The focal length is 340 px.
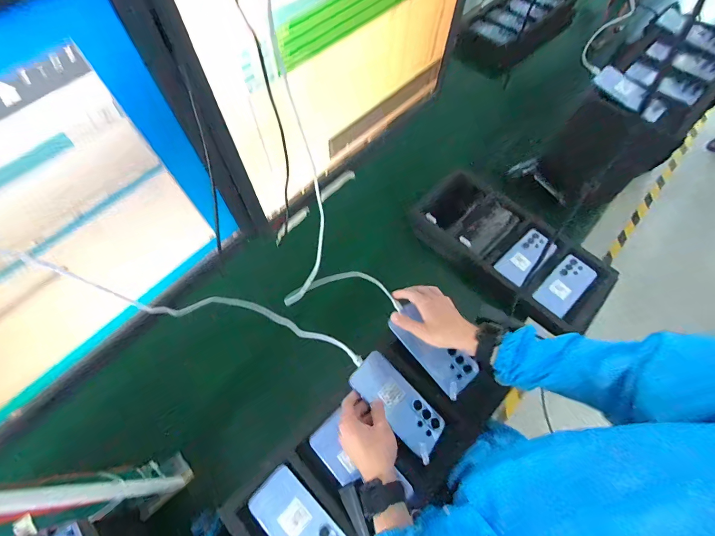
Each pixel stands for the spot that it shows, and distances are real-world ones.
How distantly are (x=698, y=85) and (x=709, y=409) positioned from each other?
931 millimetres

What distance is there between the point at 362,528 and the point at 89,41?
0.546 meters

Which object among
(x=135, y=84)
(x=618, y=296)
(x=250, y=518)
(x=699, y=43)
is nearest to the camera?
(x=135, y=84)

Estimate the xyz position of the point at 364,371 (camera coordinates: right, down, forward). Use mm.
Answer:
(12, 172, 558)

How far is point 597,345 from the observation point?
403 mm

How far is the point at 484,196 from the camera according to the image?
2.999 ft

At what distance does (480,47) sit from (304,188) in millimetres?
1297

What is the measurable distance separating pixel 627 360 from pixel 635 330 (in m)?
1.846

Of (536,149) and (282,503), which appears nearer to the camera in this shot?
(282,503)

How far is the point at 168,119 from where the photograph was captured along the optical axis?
0.246 meters

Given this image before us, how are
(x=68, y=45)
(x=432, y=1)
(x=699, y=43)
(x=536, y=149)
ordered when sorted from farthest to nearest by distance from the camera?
(x=536, y=149)
(x=699, y=43)
(x=432, y=1)
(x=68, y=45)

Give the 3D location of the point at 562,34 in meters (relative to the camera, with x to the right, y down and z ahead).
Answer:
(0.685, -0.778, 1.126)

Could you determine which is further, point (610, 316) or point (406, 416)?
point (610, 316)

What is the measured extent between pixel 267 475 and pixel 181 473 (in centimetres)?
27.3

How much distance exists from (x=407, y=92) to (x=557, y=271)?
0.578 m

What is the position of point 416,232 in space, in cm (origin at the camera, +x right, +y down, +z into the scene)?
(16.0, -9.8, 92.1)

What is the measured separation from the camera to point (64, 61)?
17.9 centimetres

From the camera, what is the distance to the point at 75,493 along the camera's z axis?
473mm

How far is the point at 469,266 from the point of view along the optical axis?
85.6 cm

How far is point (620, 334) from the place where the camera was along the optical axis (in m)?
1.796

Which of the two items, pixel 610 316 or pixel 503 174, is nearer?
pixel 503 174

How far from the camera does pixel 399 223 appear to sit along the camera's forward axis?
3.079ft

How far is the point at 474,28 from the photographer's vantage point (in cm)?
128.5
